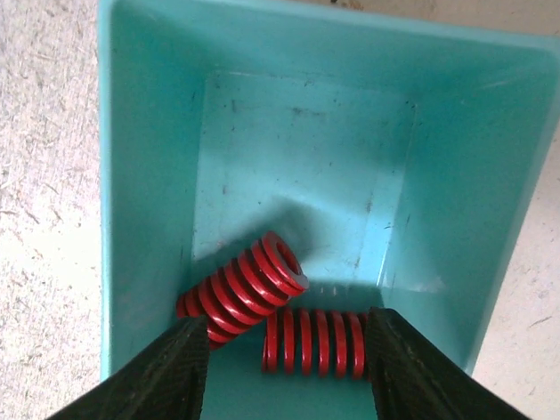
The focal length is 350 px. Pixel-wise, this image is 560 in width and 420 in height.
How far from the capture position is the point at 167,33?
0.097 meters

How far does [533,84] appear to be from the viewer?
89mm

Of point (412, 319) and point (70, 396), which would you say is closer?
point (412, 319)

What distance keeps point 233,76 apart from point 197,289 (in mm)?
90

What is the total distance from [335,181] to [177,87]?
0.246 ft

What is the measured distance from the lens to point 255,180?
0.152 meters

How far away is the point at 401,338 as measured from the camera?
7.1cm

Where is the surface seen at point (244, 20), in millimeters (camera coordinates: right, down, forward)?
(-9, -46, 83)

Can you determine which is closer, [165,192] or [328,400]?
[165,192]

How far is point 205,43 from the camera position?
10.5 centimetres

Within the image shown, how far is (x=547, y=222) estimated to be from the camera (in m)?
0.160

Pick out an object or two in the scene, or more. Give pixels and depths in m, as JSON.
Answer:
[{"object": "teal bin", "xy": [146, 176], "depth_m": 0.105}, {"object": "fatter spring", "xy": [243, 286], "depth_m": 0.138}, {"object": "slimmer spring", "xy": [317, 341], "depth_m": 0.150}]

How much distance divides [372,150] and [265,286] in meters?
0.073

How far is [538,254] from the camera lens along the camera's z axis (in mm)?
164

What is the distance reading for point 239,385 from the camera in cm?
14.6

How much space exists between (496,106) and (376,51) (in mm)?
41

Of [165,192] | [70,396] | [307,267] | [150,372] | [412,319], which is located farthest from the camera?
[70,396]

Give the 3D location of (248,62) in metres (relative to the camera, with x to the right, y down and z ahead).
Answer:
(-0.011, -0.053, 0.124)
